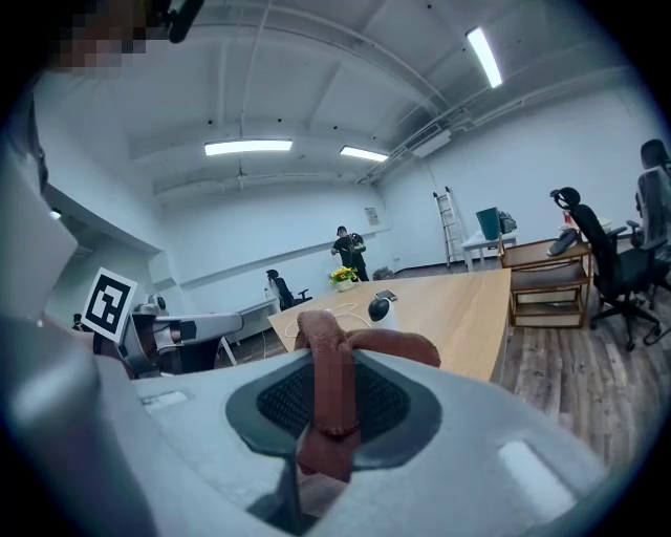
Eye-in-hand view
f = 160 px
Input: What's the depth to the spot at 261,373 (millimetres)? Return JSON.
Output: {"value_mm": 61}
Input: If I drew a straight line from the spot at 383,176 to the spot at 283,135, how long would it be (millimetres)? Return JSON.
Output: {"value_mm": 3390}
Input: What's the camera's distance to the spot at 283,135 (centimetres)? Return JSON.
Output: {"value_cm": 211.1}
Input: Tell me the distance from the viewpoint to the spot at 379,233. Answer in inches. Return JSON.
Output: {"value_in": 181.2}
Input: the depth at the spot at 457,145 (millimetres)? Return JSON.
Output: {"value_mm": 2500}
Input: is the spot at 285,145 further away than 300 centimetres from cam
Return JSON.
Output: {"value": false}
